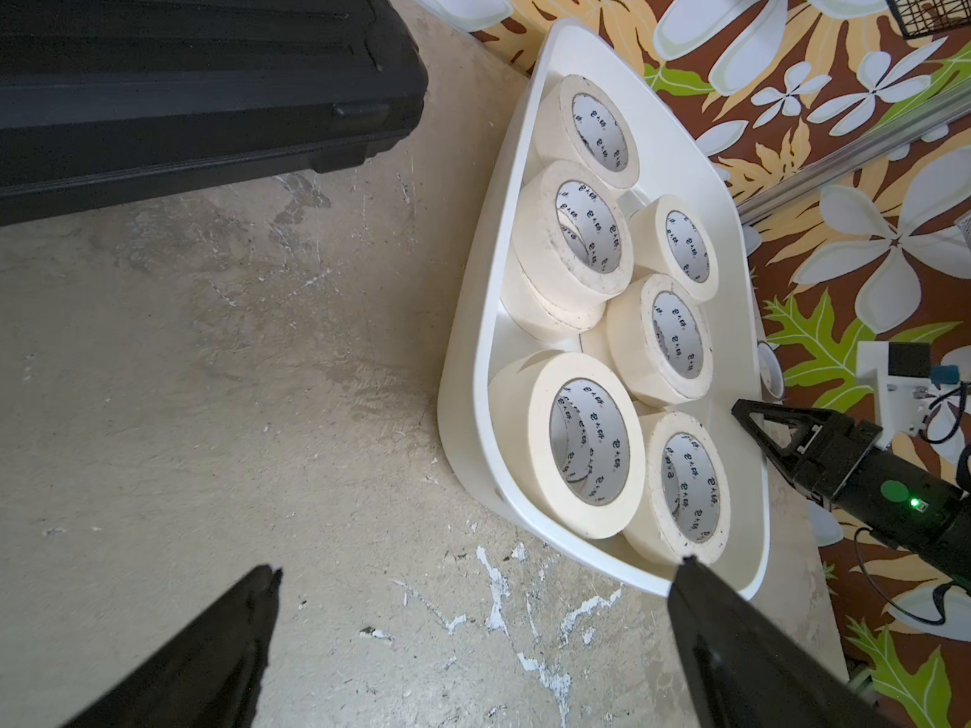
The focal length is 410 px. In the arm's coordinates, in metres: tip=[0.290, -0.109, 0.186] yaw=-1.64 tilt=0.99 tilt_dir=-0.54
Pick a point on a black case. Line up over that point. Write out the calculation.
Black case: pixel (73, 104)
Going straight down, the gripper lands at: (304, 553)
Gap right in the image ≈ -0.129 m
Gap up in the image ≈ 0.159 m
Image right, in the arm's axes = (cos(yaw), sin(yaw)) = (cos(-1.64), sin(-1.64)) = (-0.069, -0.998)
Image up, in the arm's axes = (-sin(yaw), cos(yaw)) = (0.998, -0.069)
Move = gap right * image right + gap up * image up = -0.129 * (-0.069, -0.998) + 0.159 * (0.998, -0.069) = (0.168, 0.118) m
New position = tip + move = (0.290, -0.109) + (0.168, 0.118) = (0.458, 0.009) m
Distance to move = sqrt(0.168^2 + 0.118^2) = 0.205 m
Lined up before moving (within 0.02 m)? 0.205 >= 0.02, so no
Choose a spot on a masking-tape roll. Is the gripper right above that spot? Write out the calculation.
Masking-tape roll: pixel (652, 335)
Going straight down, the gripper lands at: (304, 553)
Gap right in the image ≈ 0.236 m
Gap up in the image ≈ 0.156 m
Image right, in the arm's axes = (cos(yaw), sin(yaw)) = (cos(-1.64), sin(-1.64)) = (-0.069, -0.998)
Image up, in the arm's axes = (-sin(yaw), cos(yaw)) = (0.998, -0.069)
Move = gap right * image right + gap up * image up = 0.236 * (-0.069, -0.998) + 0.156 * (0.998, -0.069) = (0.139, -0.246) m
New position = tip + move = (0.290, -0.109) + (0.139, -0.246) = (0.429, -0.355) m
Distance to move = sqrt(0.139^2 + (-0.246)^2) = 0.283 m
Lined up (within 0.02 m)? 0.283 >= 0.02, so no
